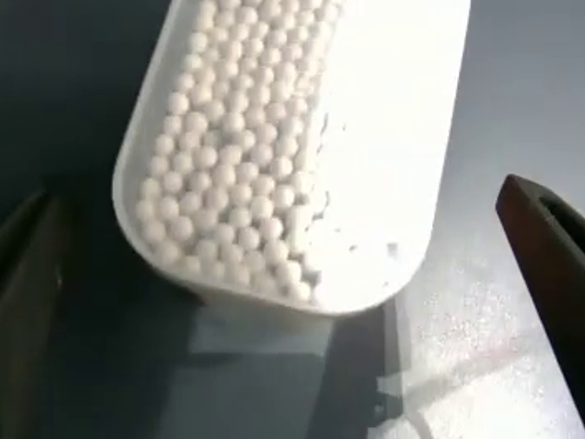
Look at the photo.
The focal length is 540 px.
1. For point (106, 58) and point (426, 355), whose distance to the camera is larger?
Point (106, 58)
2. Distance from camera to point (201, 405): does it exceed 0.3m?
No
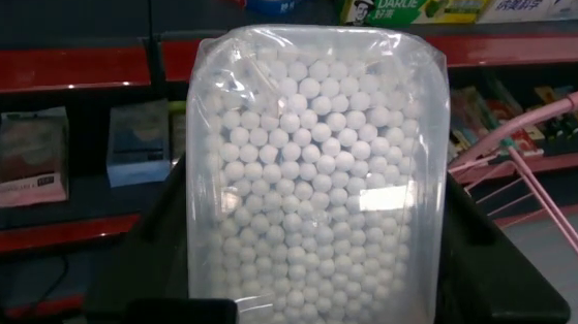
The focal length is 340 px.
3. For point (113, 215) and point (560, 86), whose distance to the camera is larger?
Point (560, 86)
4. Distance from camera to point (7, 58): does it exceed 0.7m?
No
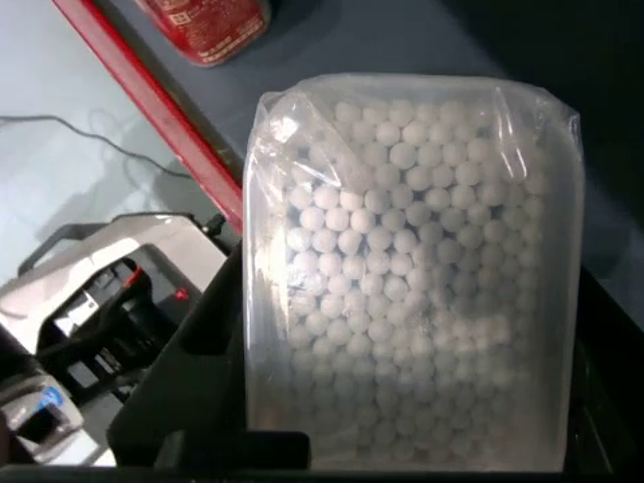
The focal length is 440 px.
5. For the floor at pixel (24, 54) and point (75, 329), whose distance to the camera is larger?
The floor at pixel (24, 54)
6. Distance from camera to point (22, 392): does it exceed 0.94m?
No
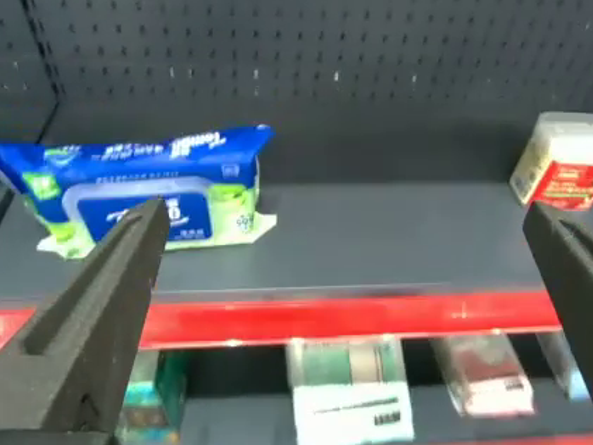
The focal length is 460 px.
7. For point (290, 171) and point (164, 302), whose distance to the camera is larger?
Point (290, 171)
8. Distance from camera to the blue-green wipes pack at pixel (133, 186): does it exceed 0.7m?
No
